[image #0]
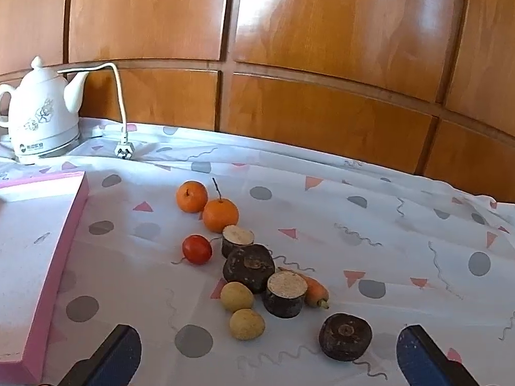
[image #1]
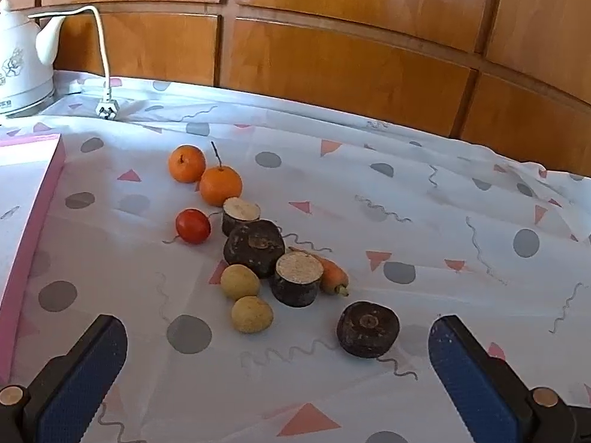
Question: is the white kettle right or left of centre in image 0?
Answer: left

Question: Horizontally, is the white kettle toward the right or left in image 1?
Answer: left

